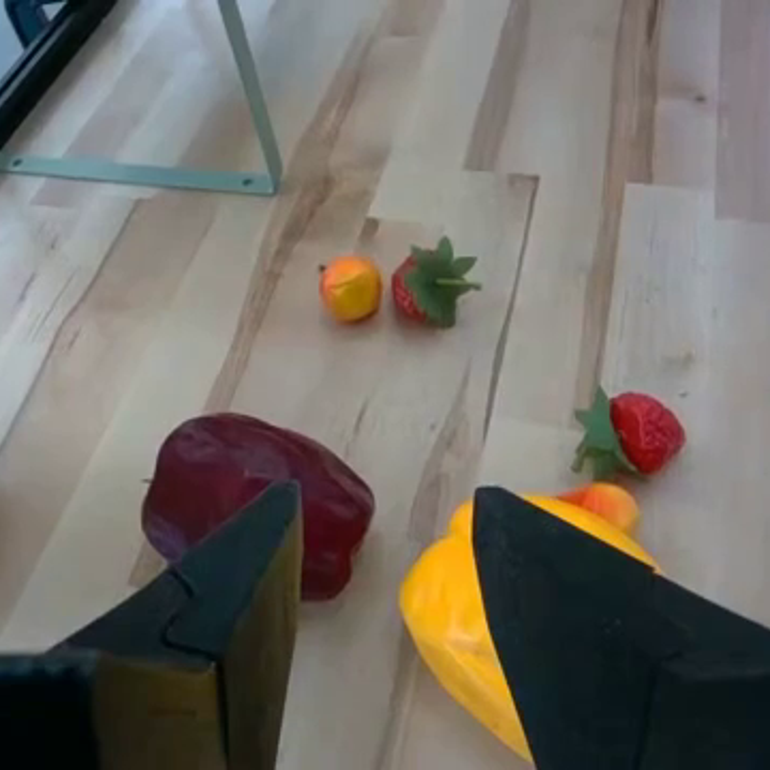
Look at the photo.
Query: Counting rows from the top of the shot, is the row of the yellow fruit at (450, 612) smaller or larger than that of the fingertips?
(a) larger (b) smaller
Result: a
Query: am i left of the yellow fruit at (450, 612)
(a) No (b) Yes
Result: b
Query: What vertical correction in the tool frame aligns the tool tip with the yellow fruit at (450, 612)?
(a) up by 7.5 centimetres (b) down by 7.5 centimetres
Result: b
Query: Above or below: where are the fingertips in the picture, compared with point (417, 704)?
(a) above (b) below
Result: a
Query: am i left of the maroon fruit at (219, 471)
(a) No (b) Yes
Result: a
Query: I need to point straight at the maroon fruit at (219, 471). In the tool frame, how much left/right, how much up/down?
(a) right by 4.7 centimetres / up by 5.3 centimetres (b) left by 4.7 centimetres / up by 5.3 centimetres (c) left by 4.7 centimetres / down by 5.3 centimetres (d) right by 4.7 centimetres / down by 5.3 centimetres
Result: c
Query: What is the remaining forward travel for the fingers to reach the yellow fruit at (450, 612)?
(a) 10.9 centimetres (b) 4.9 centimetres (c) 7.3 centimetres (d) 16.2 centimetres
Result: c
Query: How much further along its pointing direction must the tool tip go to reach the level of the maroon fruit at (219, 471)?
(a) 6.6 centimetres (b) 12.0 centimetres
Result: b
